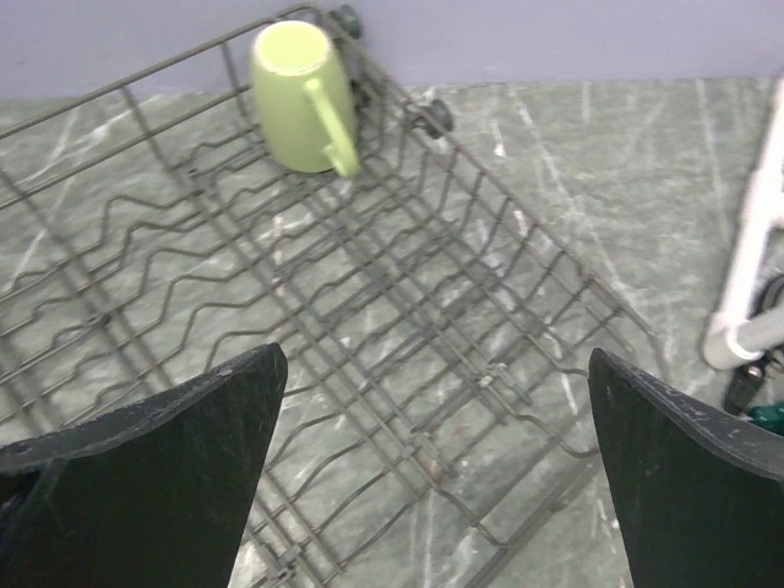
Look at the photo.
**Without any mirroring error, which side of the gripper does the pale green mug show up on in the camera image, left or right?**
left

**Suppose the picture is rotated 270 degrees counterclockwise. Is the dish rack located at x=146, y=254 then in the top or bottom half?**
top

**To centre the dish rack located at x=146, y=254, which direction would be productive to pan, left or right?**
left

